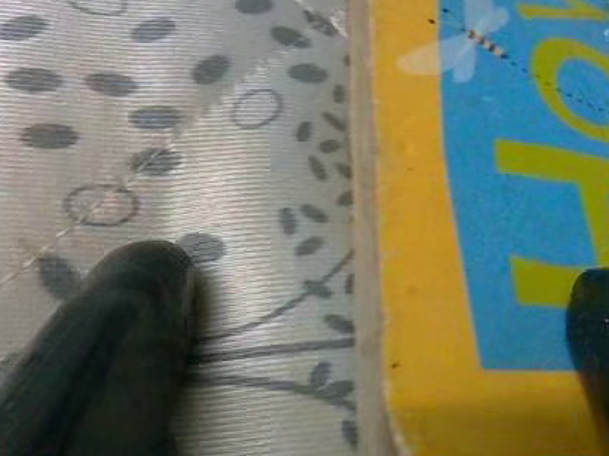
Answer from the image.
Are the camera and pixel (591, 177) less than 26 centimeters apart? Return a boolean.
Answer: True
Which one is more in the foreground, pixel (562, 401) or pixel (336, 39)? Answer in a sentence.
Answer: Comparing pixel (562, 401) with pixel (336, 39), the nearer to the camera is pixel (562, 401).
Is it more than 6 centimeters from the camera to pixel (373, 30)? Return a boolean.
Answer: True
